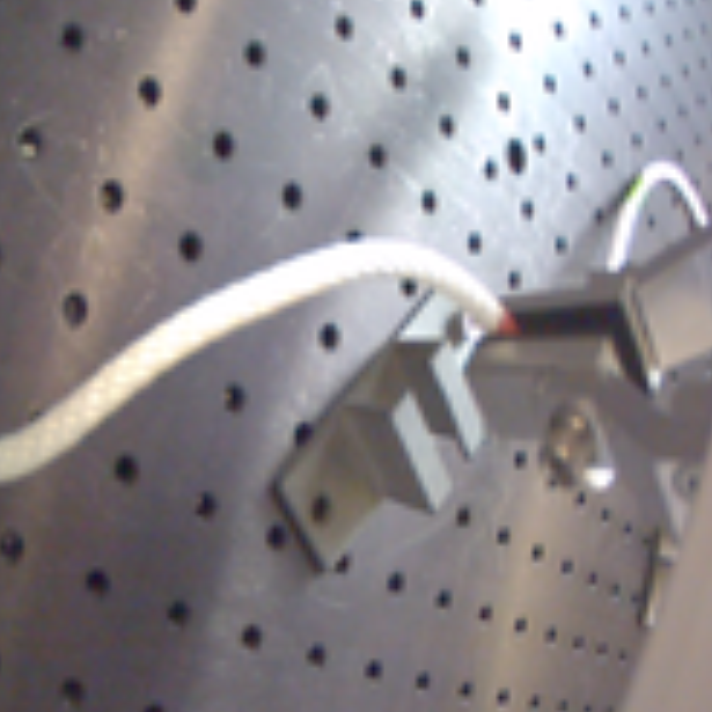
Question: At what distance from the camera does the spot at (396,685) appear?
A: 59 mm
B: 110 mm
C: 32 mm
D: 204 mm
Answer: D: 204 mm

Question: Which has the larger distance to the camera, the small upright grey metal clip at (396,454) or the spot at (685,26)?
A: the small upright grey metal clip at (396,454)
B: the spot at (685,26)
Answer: B: the spot at (685,26)

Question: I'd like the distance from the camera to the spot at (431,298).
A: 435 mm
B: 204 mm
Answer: B: 204 mm

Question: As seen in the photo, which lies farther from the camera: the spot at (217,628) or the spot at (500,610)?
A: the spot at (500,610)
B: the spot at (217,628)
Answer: A: the spot at (500,610)

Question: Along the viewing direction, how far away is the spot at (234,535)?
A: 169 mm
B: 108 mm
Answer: A: 169 mm

